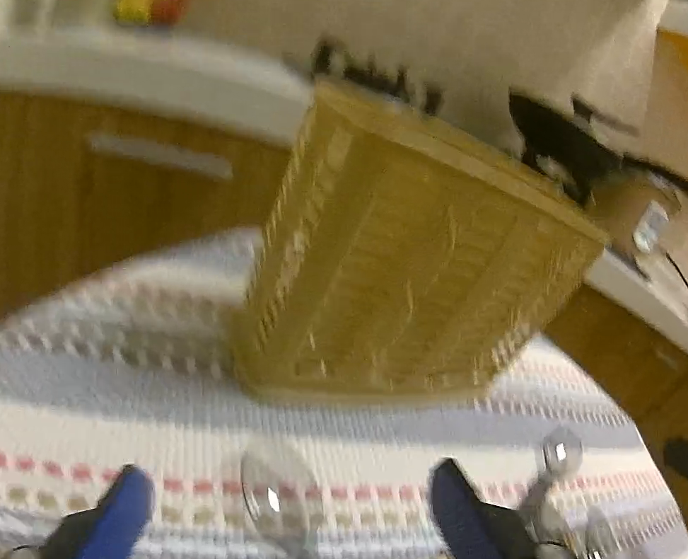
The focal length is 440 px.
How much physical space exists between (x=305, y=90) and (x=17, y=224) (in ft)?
1.084

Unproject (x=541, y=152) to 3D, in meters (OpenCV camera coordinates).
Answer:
(0.401, -0.269, 0.794)

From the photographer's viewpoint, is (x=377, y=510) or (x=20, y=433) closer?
(x=20, y=433)

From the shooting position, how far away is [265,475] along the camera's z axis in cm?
17.2

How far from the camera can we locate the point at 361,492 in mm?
186

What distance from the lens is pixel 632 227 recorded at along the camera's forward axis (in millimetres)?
958

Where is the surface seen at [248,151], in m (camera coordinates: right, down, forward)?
(-0.086, -0.122, 0.391)

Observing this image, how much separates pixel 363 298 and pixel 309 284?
27 millimetres

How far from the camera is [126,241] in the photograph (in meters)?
0.416

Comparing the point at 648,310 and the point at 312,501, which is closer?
the point at 312,501

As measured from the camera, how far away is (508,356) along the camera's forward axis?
0.269 metres

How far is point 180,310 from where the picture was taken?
23.2 centimetres

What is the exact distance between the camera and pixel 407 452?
0.720 ft

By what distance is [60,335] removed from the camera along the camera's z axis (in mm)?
180

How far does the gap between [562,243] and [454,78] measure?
887mm

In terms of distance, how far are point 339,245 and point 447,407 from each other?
15.0 cm

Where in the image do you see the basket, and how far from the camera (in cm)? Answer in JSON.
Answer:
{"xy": [399, 284], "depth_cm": 19.3}

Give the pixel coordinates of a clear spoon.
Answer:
(276, 497)

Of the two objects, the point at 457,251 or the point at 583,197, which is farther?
the point at 583,197
